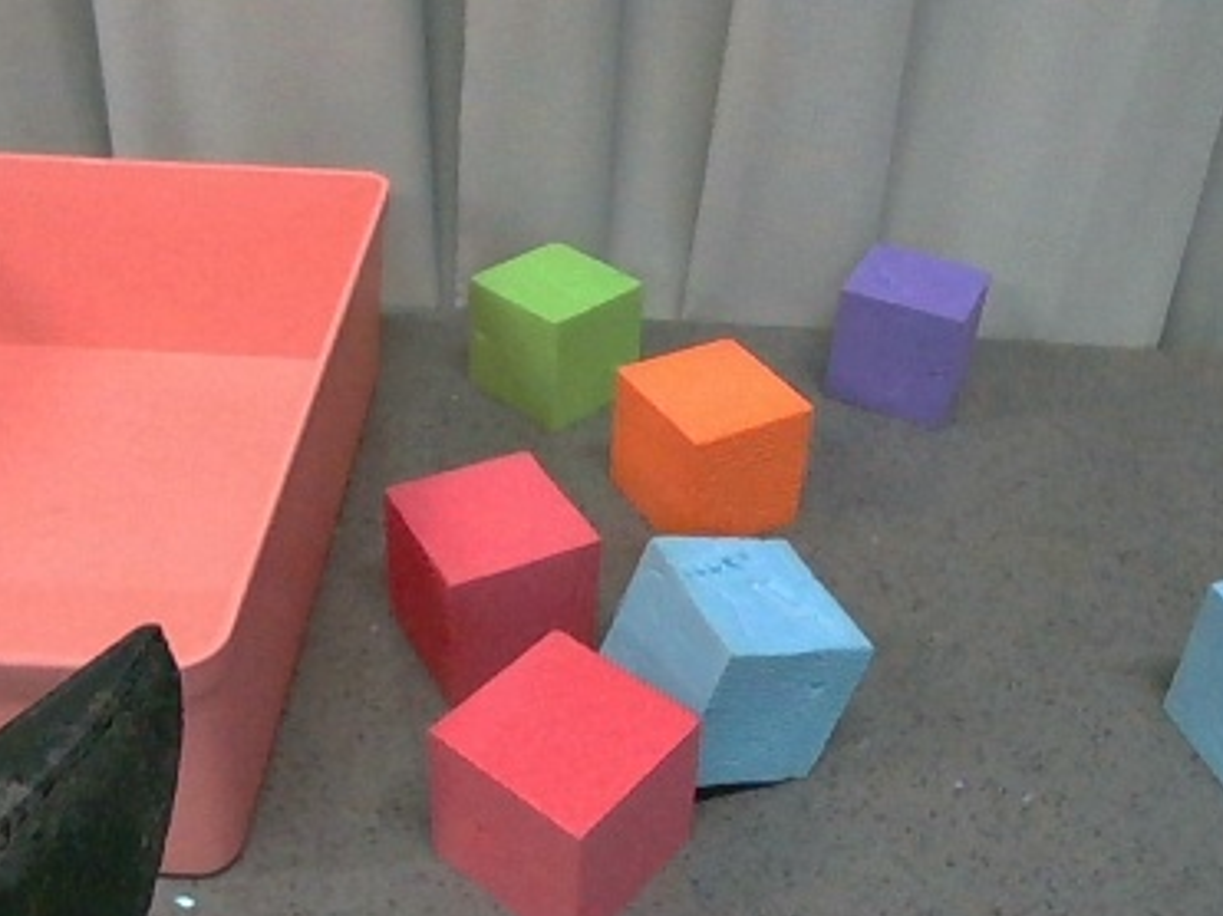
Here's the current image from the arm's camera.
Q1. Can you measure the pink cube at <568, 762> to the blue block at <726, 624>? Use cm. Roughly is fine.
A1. About 7 centimeters.

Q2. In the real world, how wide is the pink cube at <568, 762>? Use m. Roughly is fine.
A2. About 0.08 meters.

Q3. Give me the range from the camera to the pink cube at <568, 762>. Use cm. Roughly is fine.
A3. About 38 centimeters.

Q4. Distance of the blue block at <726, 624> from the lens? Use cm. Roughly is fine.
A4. About 42 centimeters.

